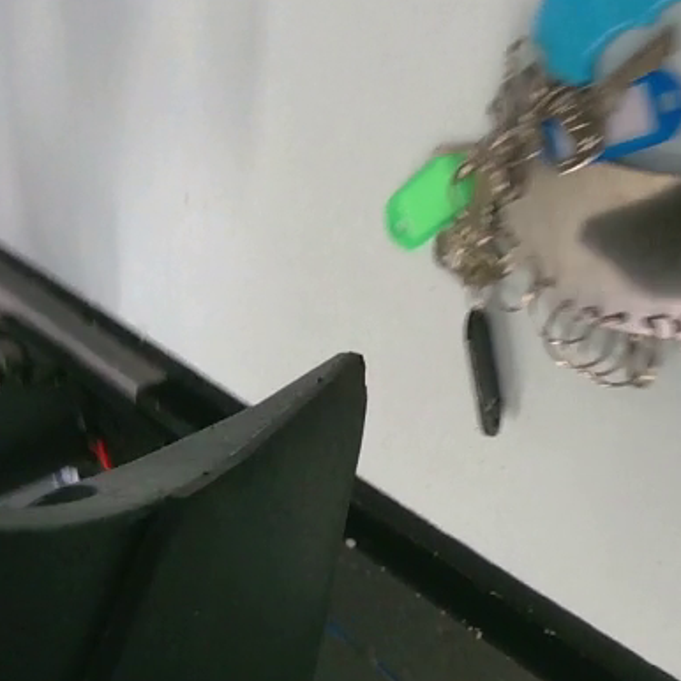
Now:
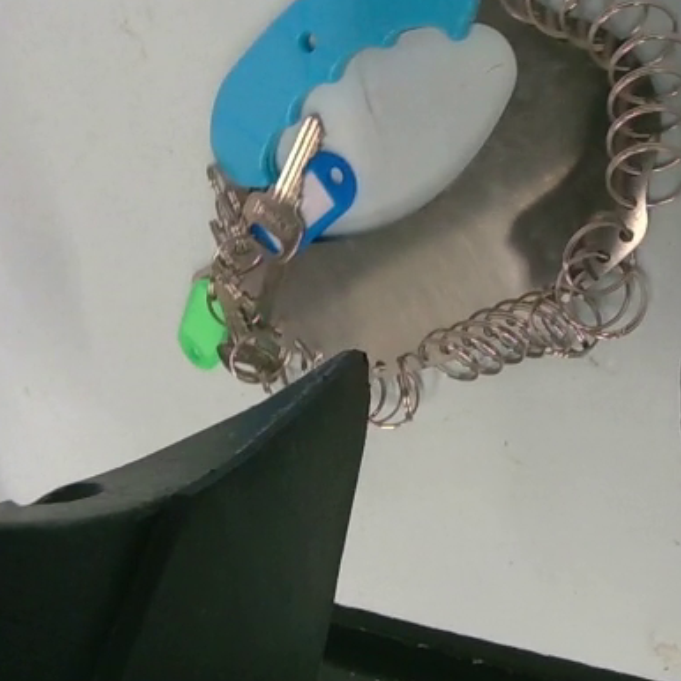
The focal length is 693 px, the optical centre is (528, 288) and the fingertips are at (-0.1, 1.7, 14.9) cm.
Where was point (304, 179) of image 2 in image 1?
[628, 91]
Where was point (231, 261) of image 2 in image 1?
[504, 150]
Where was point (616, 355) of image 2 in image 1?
out of view
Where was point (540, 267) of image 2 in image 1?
out of view
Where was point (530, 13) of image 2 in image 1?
out of view
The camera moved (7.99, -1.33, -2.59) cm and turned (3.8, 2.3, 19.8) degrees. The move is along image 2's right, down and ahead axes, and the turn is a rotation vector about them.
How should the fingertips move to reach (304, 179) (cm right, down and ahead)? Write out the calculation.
Match in image 1: (628, 91)
Lens distortion: small
With the camera's turn undone = (628, 91) rotated by (-3.8, -2.3, -19.8) degrees = (536, 123)
Disparity in x = 536 - 304 = 232 px
Pixels from centre = 536 - 528 = 8 px
Depth = (focal length · move right - pixels from centre · move ahead) / disparity = (693 · 7.99 - 8 · (-2.59)) / 232 = (5537.07 - (-20.72)) / 232 = 5557.79 / 232 = 24.0 cm
Right of the camera = (x - centre x) · depth / focal length = (304 - 528) · 24.0 / 693 = -7.8 cm
Down from the camera = (y - centre y) · depth / focal length = (179 - 288) · 24.0 / 693 = -3.8 cm
Offset = (right, down, depth) - fingertips = (-7.8, -3.8, 24.0) - (-0.1, 1.7, 14.9) = (-7.7, -5.5, 9.1) cm
If I closed now, would that point be between the fingertips? no
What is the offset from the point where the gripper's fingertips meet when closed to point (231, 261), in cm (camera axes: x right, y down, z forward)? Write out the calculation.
Match in image 1: (504, 150)
Lens distortion: small
With the camera's turn undone = (504, 150) rotated by (-3.8, -2.3, -19.8) degrees = (440, 217)
Disparity in x = 440 - 231 = 209 px
Pixels from centre = 440 - 528 = -88 px
Depth = (focal length · move right - pixels from centre · move ahead) / disparity = (693 · 7.99 - (-88) · (-2.59)) / 209 = (5537.07 - 227.92) / 209 = 5309.15 / 209 = 25.4 cm
Right of the camera = (x - centre x) · depth / focal length = (231 - 528) · 25.4 / 693 = -10.9 cm
Down from the camera = (y - centre y) · depth / focal length = (261 - 288) · 25.4 / 693 = -1.0 cm
Offset = (right, down, depth) - fingertips = (-10.9, -1.0, 25.4) - (-0.1, 1.7, 14.9) = (-10.8, -2.7, 10.5) cm
If I closed now, would that point be between the fingertips? no
